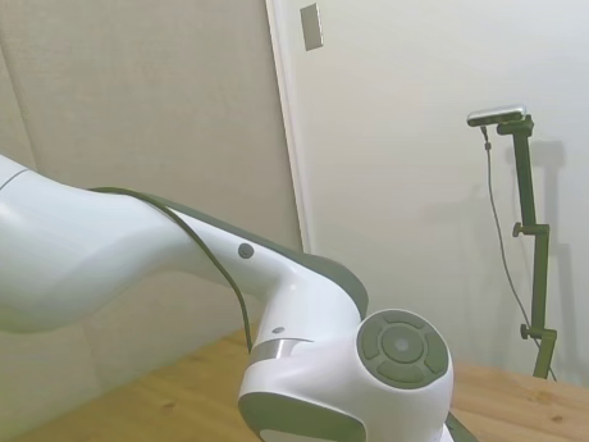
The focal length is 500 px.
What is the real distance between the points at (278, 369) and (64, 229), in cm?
18.4
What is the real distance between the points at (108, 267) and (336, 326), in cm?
18.9
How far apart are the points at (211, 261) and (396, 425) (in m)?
0.21
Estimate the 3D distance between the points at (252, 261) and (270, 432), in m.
0.15
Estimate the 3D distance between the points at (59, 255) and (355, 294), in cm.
24.9
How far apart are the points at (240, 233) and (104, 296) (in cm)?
12.9
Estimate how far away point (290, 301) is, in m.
0.45
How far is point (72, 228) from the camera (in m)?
0.33
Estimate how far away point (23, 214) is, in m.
0.32
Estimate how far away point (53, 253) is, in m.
0.32
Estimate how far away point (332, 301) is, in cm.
44.9
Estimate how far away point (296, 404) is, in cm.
38.6
